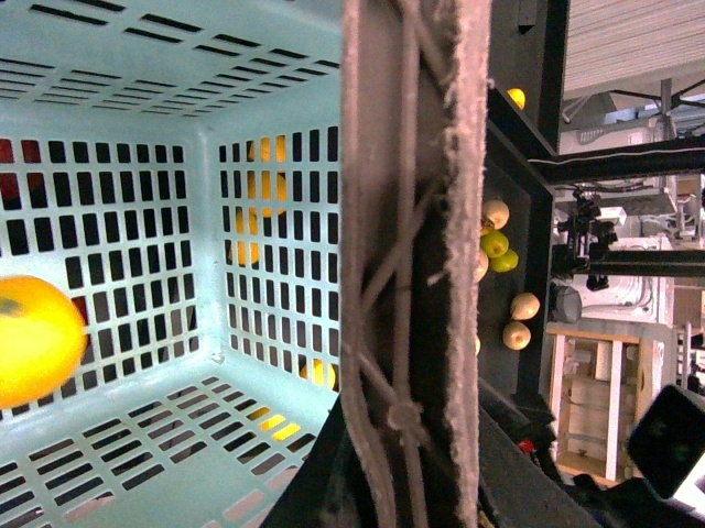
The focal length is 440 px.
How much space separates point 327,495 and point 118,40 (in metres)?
0.177

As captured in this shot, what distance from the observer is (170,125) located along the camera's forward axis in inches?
12.07

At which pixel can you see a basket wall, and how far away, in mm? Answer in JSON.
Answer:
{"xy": [110, 110], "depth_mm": 275}

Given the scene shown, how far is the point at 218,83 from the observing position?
229 mm

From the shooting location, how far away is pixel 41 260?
10.57 inches

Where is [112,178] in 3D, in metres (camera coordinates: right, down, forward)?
(-0.161, -0.062, 0.295)

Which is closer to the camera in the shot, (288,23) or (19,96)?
(288,23)

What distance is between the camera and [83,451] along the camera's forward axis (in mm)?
274

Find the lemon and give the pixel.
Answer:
[34, 337]

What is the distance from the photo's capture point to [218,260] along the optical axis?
1.182 ft

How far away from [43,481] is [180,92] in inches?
9.28

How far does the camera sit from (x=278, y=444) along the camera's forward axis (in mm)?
289

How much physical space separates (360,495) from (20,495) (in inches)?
10.63

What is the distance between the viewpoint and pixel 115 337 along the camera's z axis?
12.38 inches

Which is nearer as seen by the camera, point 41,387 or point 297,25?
point 297,25

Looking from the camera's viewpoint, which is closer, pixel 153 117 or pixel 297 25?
pixel 297 25

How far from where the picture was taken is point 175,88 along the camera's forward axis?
9.28 inches

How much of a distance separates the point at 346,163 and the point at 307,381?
0.896ft

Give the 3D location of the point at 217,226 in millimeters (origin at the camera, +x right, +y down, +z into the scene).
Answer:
(-108, -35, 352)
